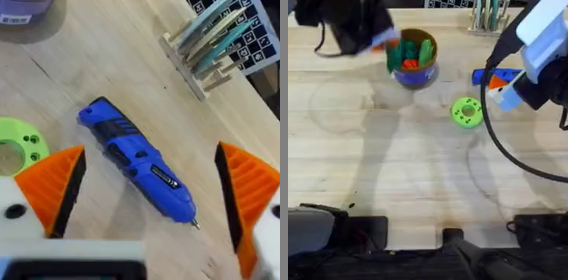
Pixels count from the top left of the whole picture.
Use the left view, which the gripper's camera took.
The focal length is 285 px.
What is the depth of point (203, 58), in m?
0.435
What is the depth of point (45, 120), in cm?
34.3
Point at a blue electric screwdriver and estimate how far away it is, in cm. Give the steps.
Position in the image: (138, 159)
Edge pixels: (129, 179), (159, 151)
Size in the image = √((159 − 129)² + (179 − 151)²) = 41 px
True size ≈ 5.3 cm
Depth = focal length × true size ÷ size in the image = 285 × 5.3 ÷ 41 = 36.8 cm
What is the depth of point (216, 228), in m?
0.448
